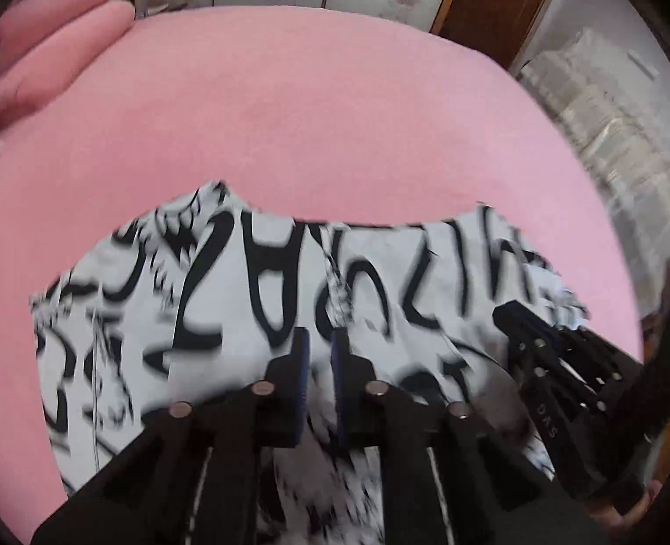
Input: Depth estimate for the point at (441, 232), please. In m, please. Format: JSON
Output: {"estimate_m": 0.247}
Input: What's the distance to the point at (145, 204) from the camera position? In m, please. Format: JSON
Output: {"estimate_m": 0.253}
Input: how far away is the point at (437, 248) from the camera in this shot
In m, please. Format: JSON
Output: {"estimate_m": 0.238}
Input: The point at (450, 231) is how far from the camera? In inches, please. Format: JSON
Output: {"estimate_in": 9.8}
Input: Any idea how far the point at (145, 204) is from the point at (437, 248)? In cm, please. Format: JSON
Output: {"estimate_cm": 32.6}
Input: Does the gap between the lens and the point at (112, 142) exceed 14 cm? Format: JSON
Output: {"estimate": true}
